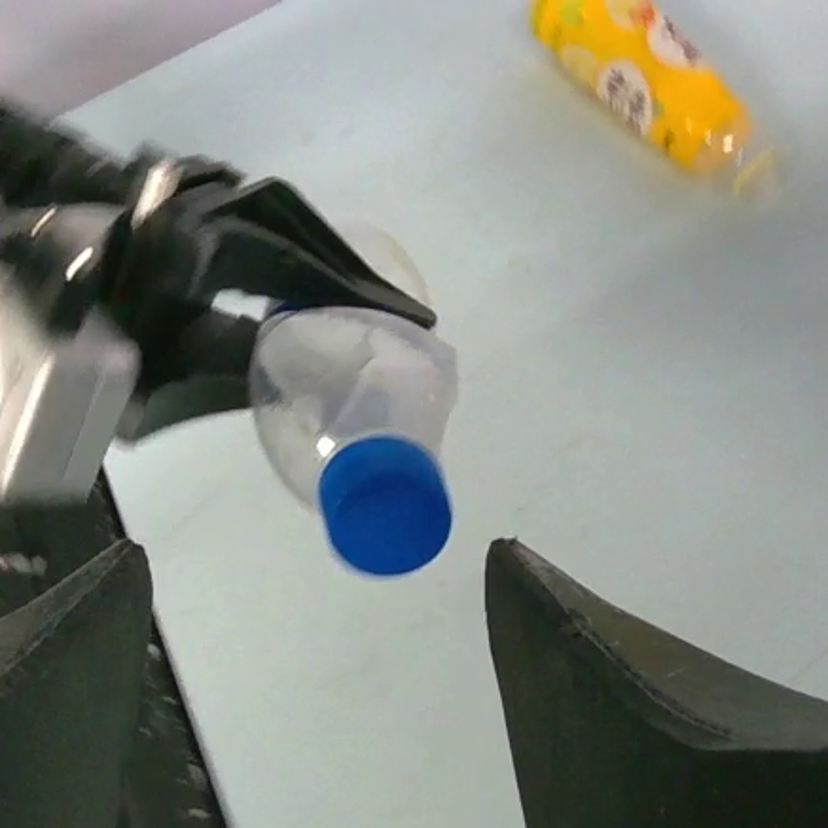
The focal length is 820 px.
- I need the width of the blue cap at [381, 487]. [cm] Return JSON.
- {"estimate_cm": 2.9}
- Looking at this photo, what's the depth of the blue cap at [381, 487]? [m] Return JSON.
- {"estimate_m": 0.185}
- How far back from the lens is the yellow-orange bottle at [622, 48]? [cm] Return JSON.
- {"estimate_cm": 52.2}
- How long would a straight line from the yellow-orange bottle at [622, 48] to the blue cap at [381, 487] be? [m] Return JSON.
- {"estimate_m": 0.469}
